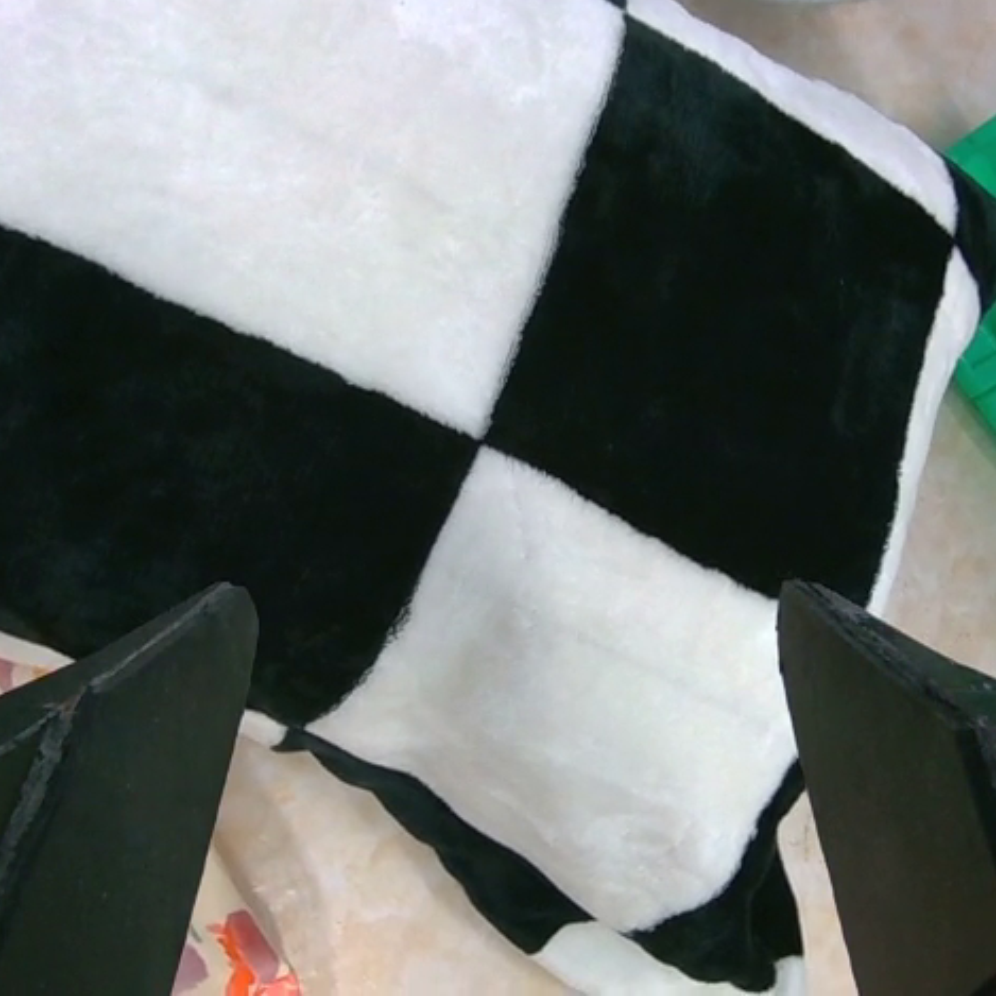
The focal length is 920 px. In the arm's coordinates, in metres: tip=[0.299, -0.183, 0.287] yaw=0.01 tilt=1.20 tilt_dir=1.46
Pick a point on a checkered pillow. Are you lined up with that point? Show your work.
Checkered pillow: pixel (238, 255)
Spot straight below the gripper: (382, 682)
Offset right in the image ≈ -0.050 m
Offset up in the image ≈ 0.098 m
Image right, in the arm's axes = (cos(yaw), sin(yaw)) = (cos(0.01), sin(0.01)) = (1.000, 0.010)
Image up, in the arm's axes = (-sin(yaw), cos(yaw)) = (-0.010, 1.000)
Move = offset right × image right + offset up × image up = -0.050 × (1.000, 0.010) + 0.098 × (-0.010, 1.000) = (-0.051, 0.098) m
New position = tip + move = (0.299, -0.183) + (-0.051, 0.098) = (0.248, -0.085) m
Distance to move = √((-0.051)² + 0.098²) = 0.110 m
Lined up (within 0.02 m)? 0.110 ≥ 0.02, so no
